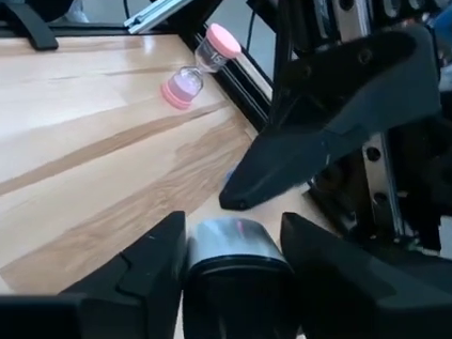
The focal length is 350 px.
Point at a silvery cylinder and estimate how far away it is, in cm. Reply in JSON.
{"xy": [229, 245], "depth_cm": 8.8}
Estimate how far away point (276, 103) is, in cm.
14.1
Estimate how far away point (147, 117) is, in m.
0.39
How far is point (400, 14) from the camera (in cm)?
13.1
